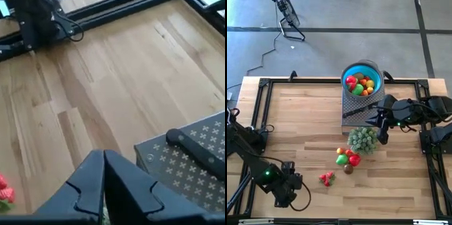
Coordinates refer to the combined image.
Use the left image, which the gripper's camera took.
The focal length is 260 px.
In terms of depth, which comes first from the camera: the black-handled knife at x=220, y=171 or the surface at x=20, y=131? The black-handled knife at x=220, y=171.
whether the surface at x=31, y=109 is farther from the viewer than the surface at x=94, y=41 No.
Between the surface at x=161, y=62 and the surface at x=188, y=221, which is at greater depth? The surface at x=161, y=62.
